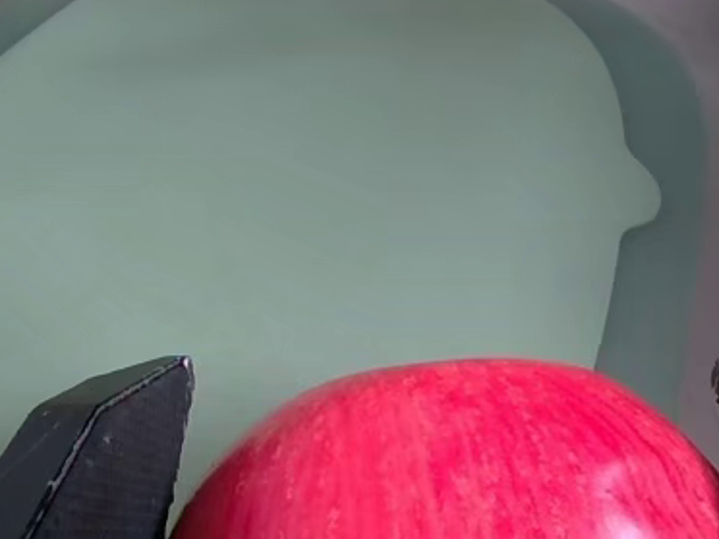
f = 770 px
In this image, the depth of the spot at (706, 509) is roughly 2.9 inches.
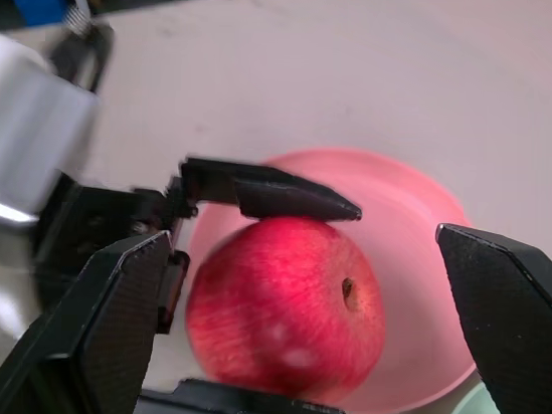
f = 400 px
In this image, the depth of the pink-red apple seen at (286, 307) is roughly 5.0 inches.
